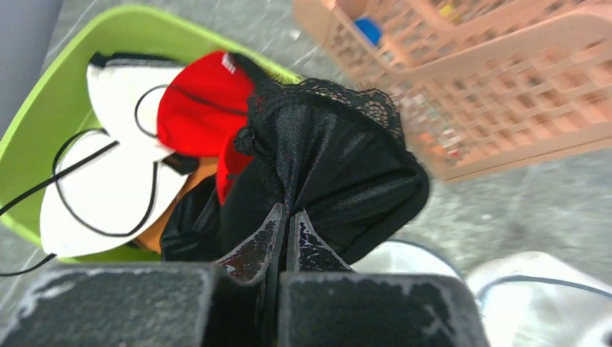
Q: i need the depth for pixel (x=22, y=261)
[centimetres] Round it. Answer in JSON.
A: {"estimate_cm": 38}
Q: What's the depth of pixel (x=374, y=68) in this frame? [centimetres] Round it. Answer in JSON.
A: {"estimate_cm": 37}
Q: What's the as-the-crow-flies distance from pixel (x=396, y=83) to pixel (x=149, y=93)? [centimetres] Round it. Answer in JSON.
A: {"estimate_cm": 29}
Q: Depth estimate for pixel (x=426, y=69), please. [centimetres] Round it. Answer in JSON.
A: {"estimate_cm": 30}
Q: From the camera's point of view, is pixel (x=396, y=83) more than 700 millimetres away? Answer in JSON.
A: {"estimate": false}
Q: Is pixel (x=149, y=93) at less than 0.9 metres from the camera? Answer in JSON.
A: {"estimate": true}
